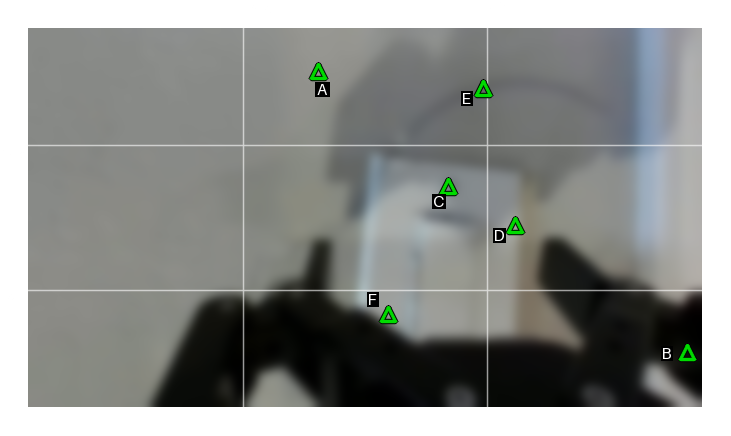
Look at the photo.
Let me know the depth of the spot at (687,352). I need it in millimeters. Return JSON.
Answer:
{"value_mm": 112}
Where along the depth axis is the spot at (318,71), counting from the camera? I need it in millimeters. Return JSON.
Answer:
{"value_mm": 197}
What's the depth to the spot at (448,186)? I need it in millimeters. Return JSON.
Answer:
{"value_mm": 190}
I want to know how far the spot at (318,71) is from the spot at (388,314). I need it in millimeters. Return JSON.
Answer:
{"value_mm": 126}
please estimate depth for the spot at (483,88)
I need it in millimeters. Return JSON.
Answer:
{"value_mm": 204}
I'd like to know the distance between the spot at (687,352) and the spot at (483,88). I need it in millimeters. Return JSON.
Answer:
{"value_mm": 145}
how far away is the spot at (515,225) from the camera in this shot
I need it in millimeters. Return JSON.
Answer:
{"value_mm": 193}
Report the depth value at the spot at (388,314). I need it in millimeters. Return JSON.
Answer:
{"value_mm": 181}
